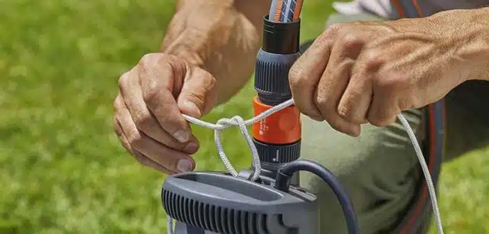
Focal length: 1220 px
- Estimate depth: the orange hose connector seen at [276, 125].
- 1.05 m
- How far away from the viewer does the spot at pixel [464, 97] sit?
- 1.44 m
- Find the distance between the orange hose connector seen at [276, 125] and the spot at pixel [124, 128].
- 0.23 m
- Less than 0.6 m between the lens and the spot at pixel [200, 77]? (yes/no)
- no
- From this vantage point, how far off is the spot at pixel [267, 82]?
- 1.04 m
- the depth at the spot at pixel [124, 128]?
- 1.23 m
- What is the distance between the spot at pixel [200, 77] and the spot at pixel [464, 97], measured point to point?
- 0.36 m
